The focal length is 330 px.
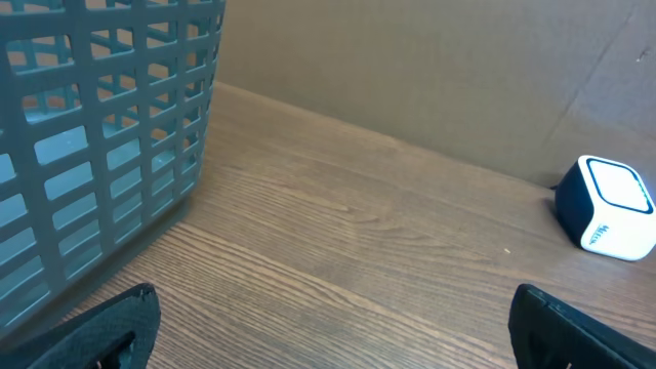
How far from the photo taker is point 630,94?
475 millimetres

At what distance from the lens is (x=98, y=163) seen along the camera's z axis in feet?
0.628

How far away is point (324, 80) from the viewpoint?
0.610 meters

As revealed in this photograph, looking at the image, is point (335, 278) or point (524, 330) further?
point (335, 278)

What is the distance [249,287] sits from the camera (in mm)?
288

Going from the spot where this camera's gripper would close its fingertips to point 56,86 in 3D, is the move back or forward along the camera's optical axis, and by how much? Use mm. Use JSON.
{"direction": "forward", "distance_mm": 57}

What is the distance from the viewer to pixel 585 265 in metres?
0.411

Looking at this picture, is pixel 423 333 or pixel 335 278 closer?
pixel 423 333

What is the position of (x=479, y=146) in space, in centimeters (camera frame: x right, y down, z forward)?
(26.0, -6.8, 57.5)

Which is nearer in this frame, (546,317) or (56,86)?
(546,317)

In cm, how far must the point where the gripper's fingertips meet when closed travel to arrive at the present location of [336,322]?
20.0

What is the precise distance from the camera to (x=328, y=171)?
0.471 meters

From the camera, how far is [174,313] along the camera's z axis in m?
0.255

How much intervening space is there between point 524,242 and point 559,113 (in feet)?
0.761

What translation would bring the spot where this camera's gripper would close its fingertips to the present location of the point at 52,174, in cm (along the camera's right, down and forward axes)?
(-13.8, -3.9, 7.1)

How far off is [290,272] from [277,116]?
1.150ft

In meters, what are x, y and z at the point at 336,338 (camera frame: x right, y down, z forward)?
(0.006, 0.123, 0.266)

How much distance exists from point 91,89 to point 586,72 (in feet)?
1.957

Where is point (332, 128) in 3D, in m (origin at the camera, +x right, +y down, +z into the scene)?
(0.006, -0.101, 0.592)

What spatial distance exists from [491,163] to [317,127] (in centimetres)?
31.2

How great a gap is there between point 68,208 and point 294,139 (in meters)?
0.361

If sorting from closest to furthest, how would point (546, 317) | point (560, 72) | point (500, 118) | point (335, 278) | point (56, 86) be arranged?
point (546, 317) → point (56, 86) → point (335, 278) → point (560, 72) → point (500, 118)

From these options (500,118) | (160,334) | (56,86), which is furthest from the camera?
(500,118)

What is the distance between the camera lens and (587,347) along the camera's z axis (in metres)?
0.064

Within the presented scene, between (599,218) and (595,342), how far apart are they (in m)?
0.451

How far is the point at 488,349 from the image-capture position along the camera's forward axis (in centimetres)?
28.6

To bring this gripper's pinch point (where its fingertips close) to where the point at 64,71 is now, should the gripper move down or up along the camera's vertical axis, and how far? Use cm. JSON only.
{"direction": "up", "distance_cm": 8.7}
